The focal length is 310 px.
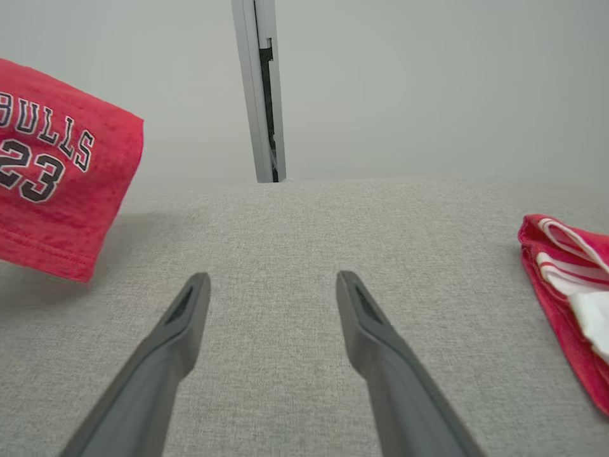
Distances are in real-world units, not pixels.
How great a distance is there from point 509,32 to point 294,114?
1.227 ft

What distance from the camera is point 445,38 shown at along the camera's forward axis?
56.2cm

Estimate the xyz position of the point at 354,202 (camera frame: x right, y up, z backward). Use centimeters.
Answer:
(5.0, 2.6, -33.3)

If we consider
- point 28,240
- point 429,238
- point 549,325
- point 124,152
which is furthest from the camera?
point 429,238

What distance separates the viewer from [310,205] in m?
0.326

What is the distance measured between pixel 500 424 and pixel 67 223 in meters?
0.266

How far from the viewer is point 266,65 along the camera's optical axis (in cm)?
58.5

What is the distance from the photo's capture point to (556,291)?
19.7 centimetres

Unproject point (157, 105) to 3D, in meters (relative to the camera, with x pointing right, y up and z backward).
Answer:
(-0.287, 0.241, -0.598)

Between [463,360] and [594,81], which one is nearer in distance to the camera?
[463,360]

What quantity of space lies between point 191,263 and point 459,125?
589mm

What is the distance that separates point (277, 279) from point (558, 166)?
2.321 feet

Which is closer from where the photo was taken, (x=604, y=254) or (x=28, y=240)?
(x=28, y=240)

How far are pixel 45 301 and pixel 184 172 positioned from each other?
504 millimetres

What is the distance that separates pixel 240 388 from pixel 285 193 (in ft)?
0.788

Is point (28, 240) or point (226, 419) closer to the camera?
point (226, 419)

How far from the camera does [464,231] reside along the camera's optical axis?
0.276m

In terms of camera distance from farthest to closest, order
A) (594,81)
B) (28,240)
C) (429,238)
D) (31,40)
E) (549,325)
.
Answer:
(594,81)
(31,40)
(429,238)
(549,325)
(28,240)

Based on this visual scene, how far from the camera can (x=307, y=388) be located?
15.4cm

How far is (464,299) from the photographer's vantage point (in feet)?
0.678

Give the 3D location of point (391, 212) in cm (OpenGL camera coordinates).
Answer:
(8.1, 1.5, -31.0)

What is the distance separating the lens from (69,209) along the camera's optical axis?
0.620 feet

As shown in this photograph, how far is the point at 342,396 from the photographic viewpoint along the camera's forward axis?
15.2 cm
